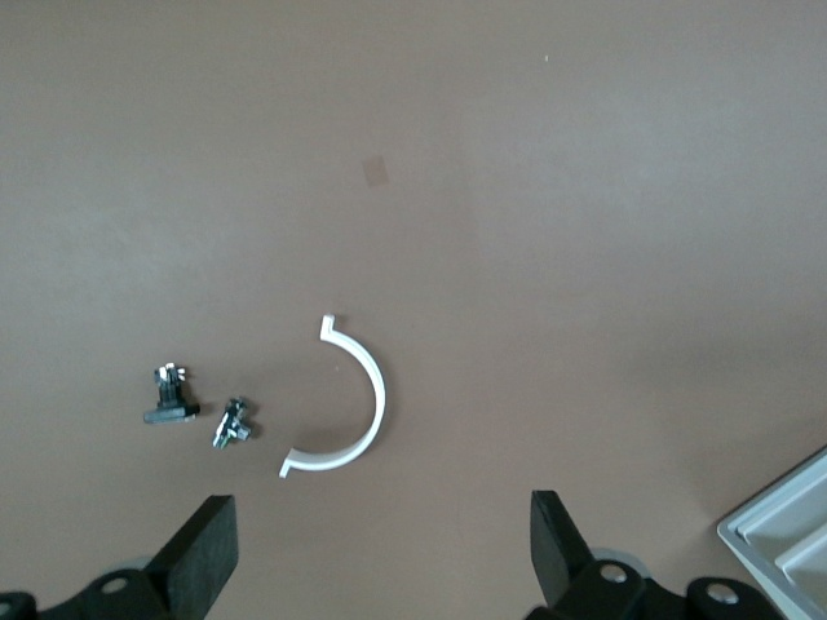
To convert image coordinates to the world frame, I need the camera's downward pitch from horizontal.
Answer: 83 deg
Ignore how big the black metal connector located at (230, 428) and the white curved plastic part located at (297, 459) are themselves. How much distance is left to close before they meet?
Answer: 0.05 m
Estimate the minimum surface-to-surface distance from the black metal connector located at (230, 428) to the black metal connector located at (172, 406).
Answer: 0.03 m
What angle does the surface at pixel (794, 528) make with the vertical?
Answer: 58 deg
